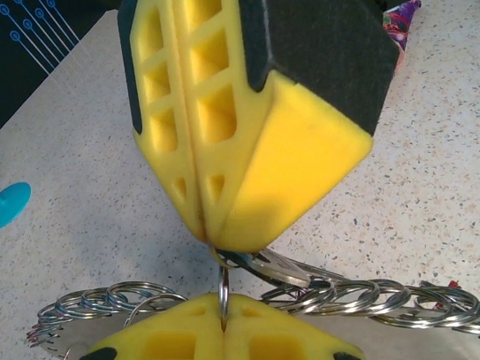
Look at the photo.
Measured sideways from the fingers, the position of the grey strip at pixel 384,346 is 5.0 centimetres right.
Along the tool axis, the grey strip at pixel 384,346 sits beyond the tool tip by 0.7 centimetres.
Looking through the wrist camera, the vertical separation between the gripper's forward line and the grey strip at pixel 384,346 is 2.0 centimetres down.
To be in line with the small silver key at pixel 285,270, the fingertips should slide 1.6 centimetres right.
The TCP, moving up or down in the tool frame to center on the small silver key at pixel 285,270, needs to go 1.3 centimetres up.
